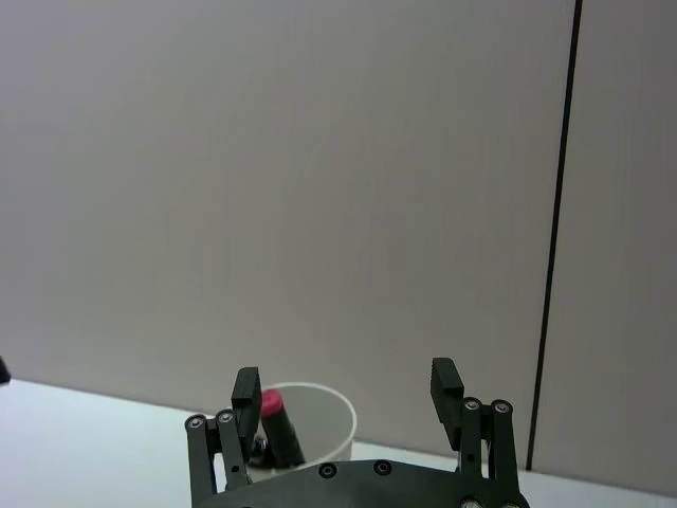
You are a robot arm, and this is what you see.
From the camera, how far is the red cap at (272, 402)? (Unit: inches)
8.2in

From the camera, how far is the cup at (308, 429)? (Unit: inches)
12.0in

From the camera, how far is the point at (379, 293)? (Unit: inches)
14.6in

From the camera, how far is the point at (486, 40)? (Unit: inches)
11.6in

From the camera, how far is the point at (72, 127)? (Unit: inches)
16.1in

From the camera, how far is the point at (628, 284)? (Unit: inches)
12.2in

